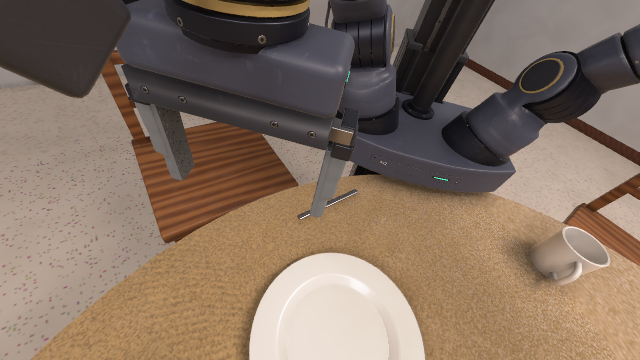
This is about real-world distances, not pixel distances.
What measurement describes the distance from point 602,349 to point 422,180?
42.3 centimetres

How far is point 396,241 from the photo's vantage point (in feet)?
1.686

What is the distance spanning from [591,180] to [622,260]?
7.320 feet

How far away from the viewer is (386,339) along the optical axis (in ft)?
1.272

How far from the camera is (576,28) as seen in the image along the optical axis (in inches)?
98.08

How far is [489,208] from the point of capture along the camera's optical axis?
0.625 m

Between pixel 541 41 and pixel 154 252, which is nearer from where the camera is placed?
pixel 154 252

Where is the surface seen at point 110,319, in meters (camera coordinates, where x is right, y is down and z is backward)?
(-0.292, 0.194, -0.348)

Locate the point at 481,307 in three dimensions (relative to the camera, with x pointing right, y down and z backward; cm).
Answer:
(29.4, 23.2, -45.4)

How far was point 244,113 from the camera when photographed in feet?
0.431

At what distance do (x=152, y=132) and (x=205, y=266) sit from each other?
30.9 centimetres

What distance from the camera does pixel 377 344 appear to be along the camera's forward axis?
1.251ft

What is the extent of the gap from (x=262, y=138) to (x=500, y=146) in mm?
786

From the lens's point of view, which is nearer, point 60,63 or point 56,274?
point 60,63

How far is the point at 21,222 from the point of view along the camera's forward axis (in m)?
1.108

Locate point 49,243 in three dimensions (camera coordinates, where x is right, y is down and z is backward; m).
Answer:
(-1.162, 0.273, -1.073)

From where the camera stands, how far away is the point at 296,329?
0.375 meters

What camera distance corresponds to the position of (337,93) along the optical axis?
114 millimetres

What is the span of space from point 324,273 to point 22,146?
1.911 meters

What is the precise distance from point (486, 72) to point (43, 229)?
14.173ft

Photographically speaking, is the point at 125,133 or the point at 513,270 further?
the point at 125,133

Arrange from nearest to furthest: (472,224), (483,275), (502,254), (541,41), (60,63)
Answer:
(60,63), (483,275), (502,254), (472,224), (541,41)

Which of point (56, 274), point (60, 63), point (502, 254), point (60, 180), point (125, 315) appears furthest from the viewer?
point (60, 180)
